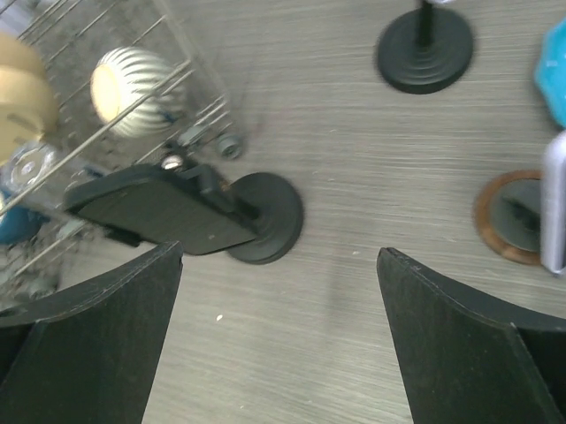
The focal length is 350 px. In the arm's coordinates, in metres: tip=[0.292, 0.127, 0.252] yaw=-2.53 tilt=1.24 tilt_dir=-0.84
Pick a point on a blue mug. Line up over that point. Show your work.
Blue mug: at (20, 223)
Going straight down, the gripper lands at: (353, 301)
Offset right in the image ≈ -0.388 m
Offset up in the image ≈ 0.093 m
Image right, in the arm's axes = (cos(yaw), sin(yaw)) = (cos(-2.53), sin(-2.53)) = (-0.819, -0.574)
Image up, in the arm's axes = (-sin(yaw), cos(yaw)) = (0.574, -0.819)
Move = offset right * image right + offset up * image up = -0.388 * (-0.819, -0.574) + 0.093 * (0.574, -0.819) = (0.371, 0.147) m
New position = tip + move = (0.292, 0.127) + (0.371, 0.147) = (0.663, 0.274) m
Length of the move = sqrt(0.371^2 + 0.147^2) = 0.399 m
Already lined up (within 0.02 m)? 0.399 >= 0.02, so no
